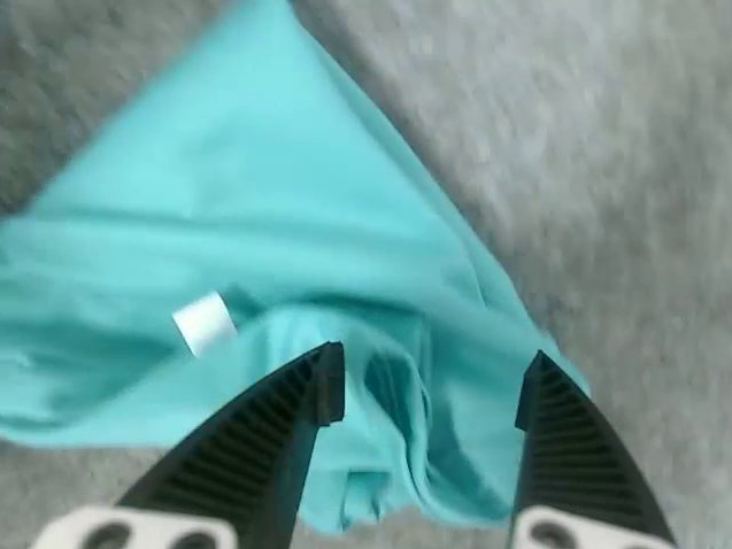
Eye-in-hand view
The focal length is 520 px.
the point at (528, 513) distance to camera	7.5 centimetres
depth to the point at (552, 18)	15.0 centimetres
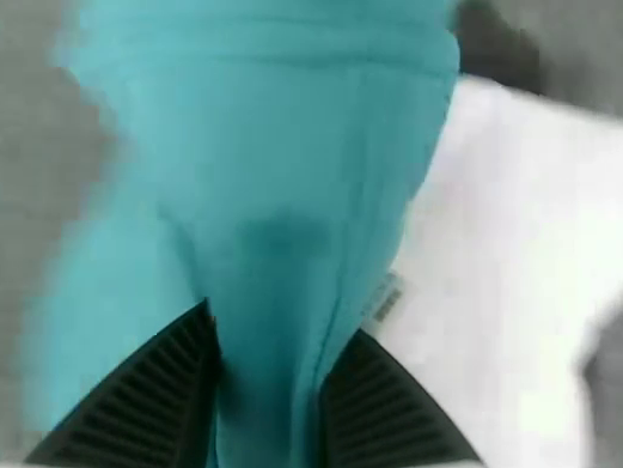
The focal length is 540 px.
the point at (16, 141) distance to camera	23.8 centimetres
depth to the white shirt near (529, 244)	17.3 centimetres
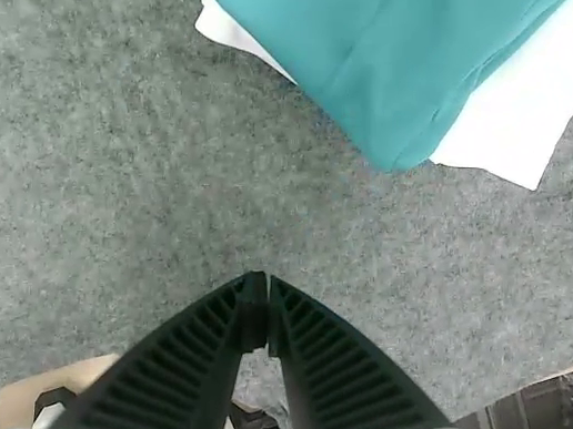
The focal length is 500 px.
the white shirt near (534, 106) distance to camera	18.5 centimetres
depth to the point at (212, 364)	9.9 centimetres
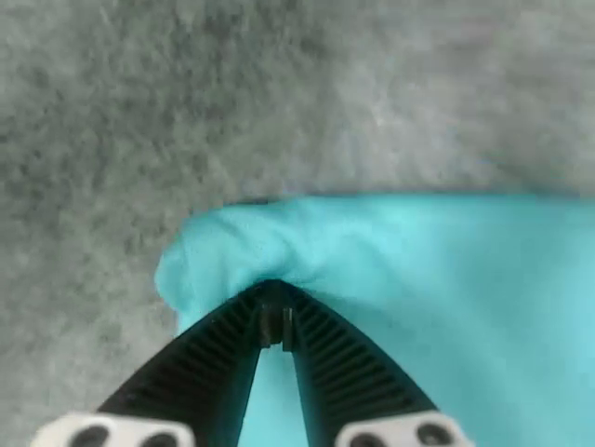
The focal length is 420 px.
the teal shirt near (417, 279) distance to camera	12.5 centimetres
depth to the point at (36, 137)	11.5 centimetres
